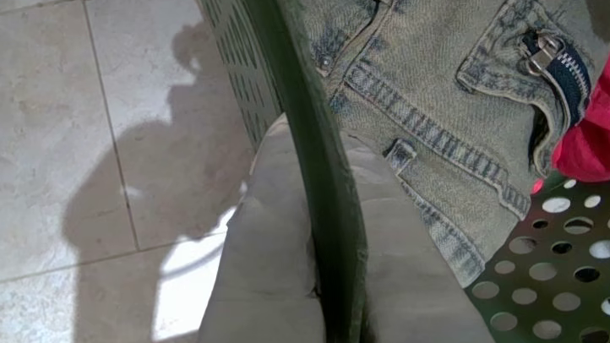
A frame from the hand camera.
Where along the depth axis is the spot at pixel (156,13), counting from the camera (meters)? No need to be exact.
Around 0.73 m
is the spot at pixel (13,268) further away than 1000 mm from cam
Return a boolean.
False
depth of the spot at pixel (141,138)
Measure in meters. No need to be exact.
Around 0.72 m
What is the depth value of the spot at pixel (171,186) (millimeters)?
Around 724 mm
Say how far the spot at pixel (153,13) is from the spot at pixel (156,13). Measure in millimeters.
Around 5 mm
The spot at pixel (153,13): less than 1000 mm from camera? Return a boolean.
True
